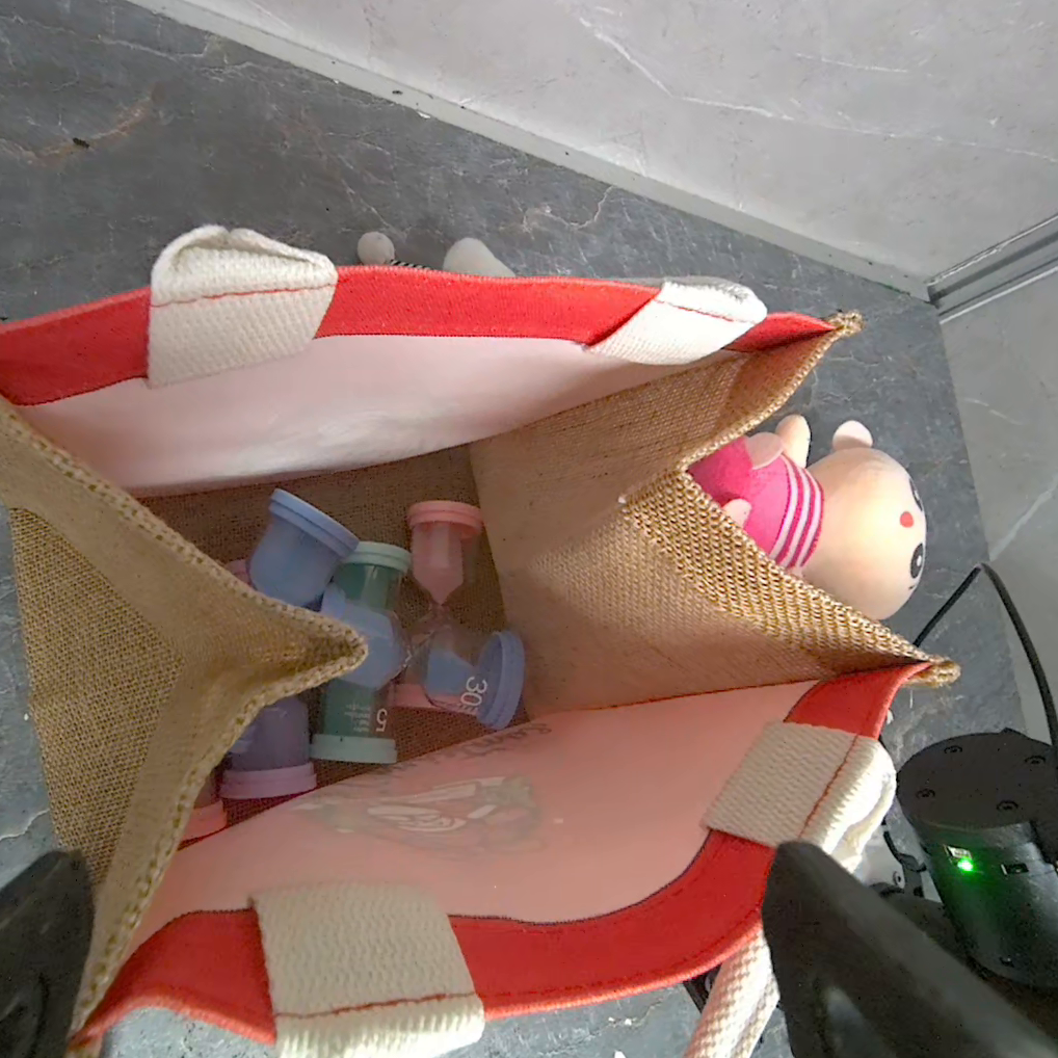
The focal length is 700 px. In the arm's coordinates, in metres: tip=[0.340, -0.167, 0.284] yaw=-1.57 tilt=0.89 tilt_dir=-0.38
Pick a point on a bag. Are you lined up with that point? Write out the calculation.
Bag: pixel (545, 868)
Spot straight below the gripper: (188, 799)
Gap right in the image ≈ 0.070 m
Gap up in the image ≈ -0.009 m
Image right, in the arm's axes = (cos(yaw), sin(yaw)) = (cos(-1.57), sin(-1.57)) = (0.001, -1.000)
Image up, in the arm's axes = (-sin(yaw), cos(yaw)) = (1.000, 0.001)
Move = gap right · image right + gap up · image up = 0.070 · (0.001, -1.000) + (-0.009) · (1.000, 0.001) = (-0.009, -0.070) m
New position = tip + move = (0.340, -0.167) + (-0.009, -0.070) = (0.331, -0.237) m
Distance to move = √((-0.009)² + (-0.070)²) = 0.071 m
Lined up (within 0.02 m)? 0.071 ≥ 0.02, so no
